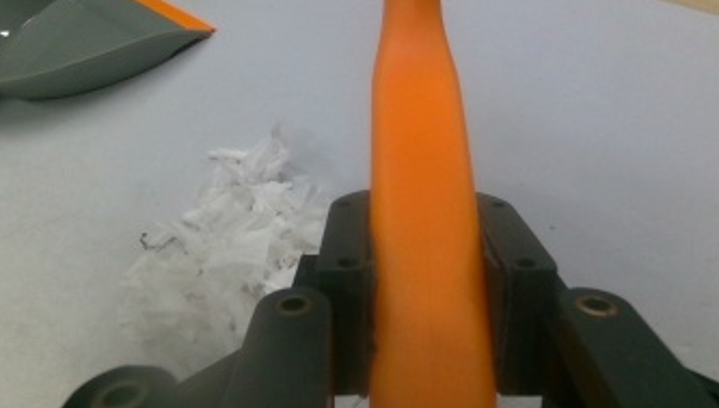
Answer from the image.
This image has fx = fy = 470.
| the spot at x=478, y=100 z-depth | 25 centimeters. |
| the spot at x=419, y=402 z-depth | 8 centimeters. |
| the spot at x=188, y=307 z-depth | 20 centimeters. |
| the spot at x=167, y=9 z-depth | 36 centimeters. |
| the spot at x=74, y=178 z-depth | 27 centimeters. |
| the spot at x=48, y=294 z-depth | 23 centimeters. |
